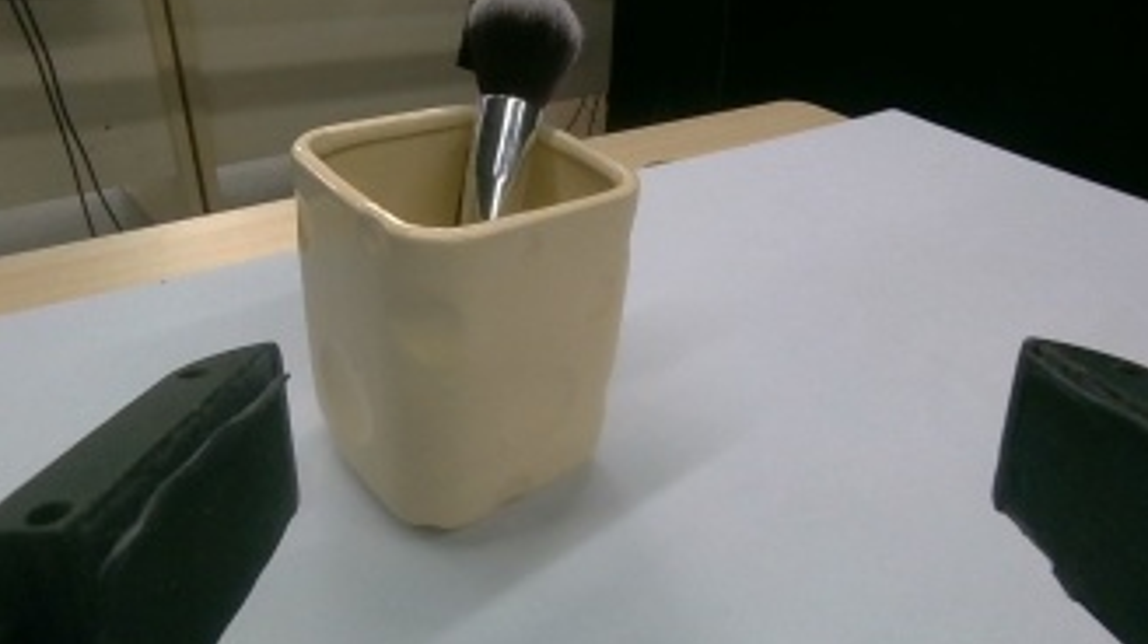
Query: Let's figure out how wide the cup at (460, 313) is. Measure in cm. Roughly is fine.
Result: About 10cm, judging by the image.
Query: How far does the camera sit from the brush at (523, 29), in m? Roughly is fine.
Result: About 0.23m.
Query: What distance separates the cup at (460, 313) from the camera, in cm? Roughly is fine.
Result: About 19cm.
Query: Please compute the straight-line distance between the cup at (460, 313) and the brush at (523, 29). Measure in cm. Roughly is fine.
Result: I'd say 10cm.
